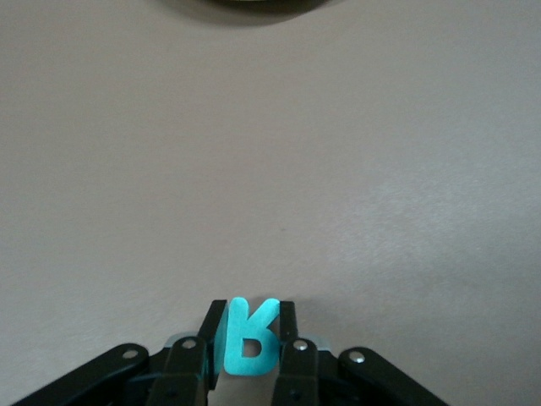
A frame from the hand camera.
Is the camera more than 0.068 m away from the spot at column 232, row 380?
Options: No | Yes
Yes
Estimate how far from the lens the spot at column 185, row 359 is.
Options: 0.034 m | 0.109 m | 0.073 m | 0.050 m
0.109 m
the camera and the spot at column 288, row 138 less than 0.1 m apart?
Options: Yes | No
No
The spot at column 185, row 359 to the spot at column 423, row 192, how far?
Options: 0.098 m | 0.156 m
0.156 m
